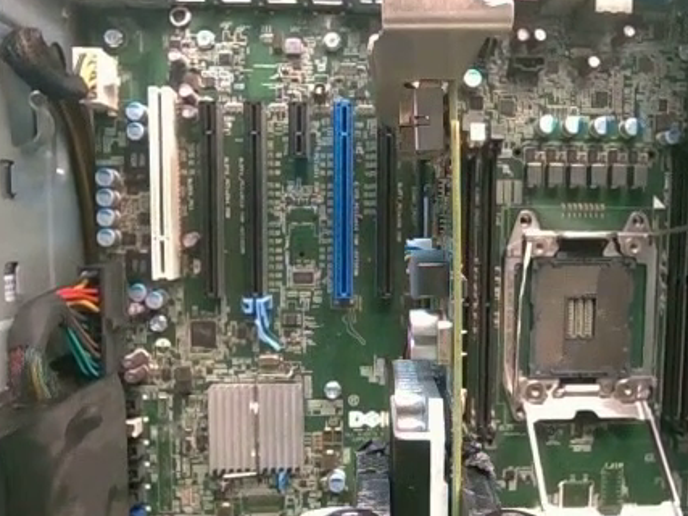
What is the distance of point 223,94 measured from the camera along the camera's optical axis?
0.301m

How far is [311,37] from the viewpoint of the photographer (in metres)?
0.300

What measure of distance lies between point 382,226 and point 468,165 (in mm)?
50

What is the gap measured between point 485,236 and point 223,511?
0.185m

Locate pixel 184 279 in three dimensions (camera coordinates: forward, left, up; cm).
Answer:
(30.5, 7.5, -1.0)

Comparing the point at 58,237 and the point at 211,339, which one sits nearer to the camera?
the point at 58,237

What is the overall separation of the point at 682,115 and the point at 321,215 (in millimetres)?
182

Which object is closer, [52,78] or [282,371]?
[52,78]

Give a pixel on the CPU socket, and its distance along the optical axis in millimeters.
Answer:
(584,308), 303 millimeters

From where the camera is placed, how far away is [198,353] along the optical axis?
30.7 cm

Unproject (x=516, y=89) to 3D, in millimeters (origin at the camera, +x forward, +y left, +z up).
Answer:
(298, -82, 80)

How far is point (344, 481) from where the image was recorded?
0.309 m

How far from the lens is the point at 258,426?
1.002ft

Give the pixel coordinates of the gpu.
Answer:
(432, 287)

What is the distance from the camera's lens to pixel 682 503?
308 millimetres

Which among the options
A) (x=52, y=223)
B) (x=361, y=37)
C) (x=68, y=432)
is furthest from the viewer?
(x=361, y=37)

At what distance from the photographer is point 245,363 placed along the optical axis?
1.008ft

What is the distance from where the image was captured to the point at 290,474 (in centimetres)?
30.9

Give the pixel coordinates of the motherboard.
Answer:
(281, 302)
